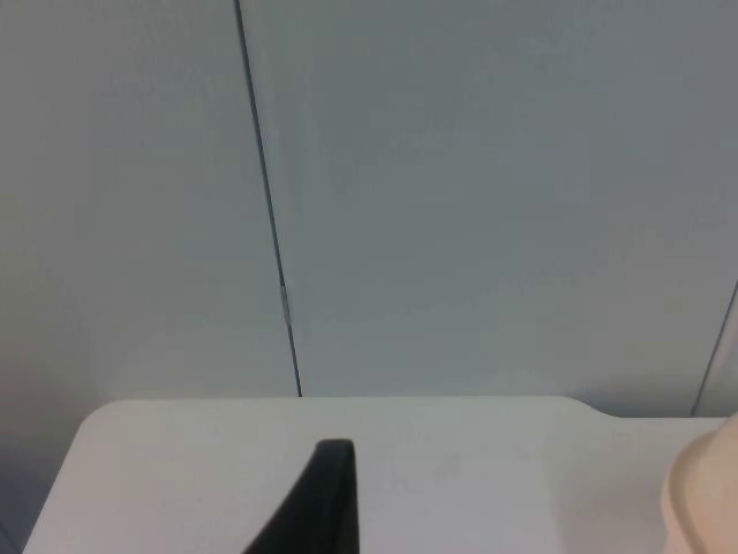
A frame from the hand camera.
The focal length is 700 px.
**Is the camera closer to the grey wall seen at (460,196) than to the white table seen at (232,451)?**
Yes.

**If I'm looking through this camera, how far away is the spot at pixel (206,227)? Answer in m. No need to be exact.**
0.60 m.

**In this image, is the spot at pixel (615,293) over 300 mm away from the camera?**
Yes.

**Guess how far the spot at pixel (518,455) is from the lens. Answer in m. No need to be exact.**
0.67 m.

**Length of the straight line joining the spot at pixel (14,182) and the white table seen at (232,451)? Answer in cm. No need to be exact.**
31 cm.

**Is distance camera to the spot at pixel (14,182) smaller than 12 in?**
No.

